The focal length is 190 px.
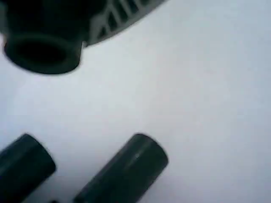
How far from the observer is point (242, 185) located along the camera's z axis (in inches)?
9.37

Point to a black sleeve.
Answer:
(42,53)
